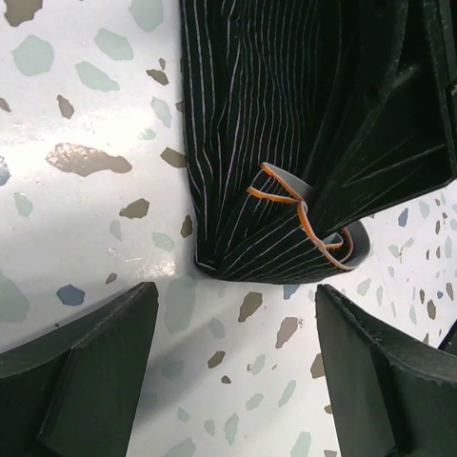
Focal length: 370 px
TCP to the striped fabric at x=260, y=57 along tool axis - 0.116 m
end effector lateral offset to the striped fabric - right: 0.011 m
